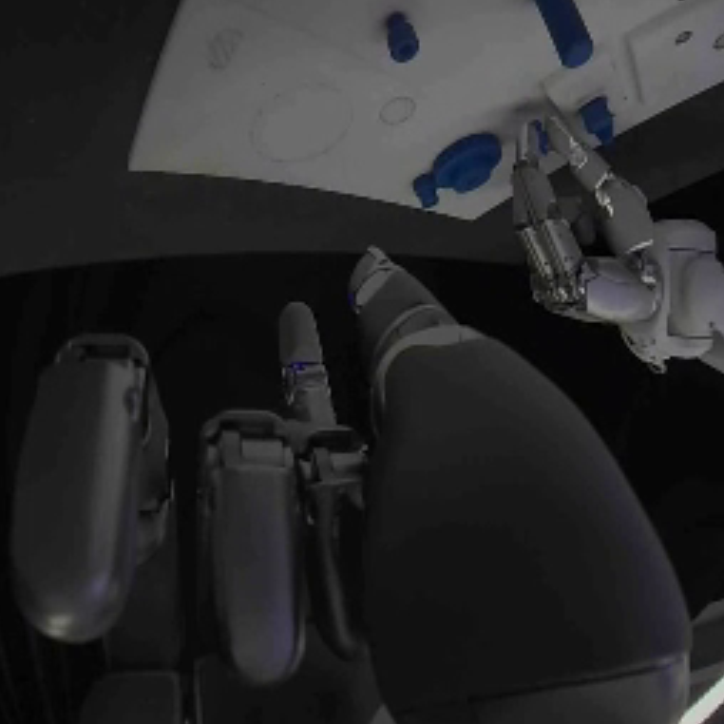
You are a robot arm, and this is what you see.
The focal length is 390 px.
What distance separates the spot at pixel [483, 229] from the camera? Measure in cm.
Somewhere near 52.8 cm.
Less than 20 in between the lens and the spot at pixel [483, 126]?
Yes.
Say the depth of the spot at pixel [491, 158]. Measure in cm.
29.0 cm or so.
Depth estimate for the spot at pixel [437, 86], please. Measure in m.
The camera is 0.194 m from the spot at pixel [437, 86].
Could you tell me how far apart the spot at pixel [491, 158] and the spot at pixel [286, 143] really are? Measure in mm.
Around 169 mm, point to point.
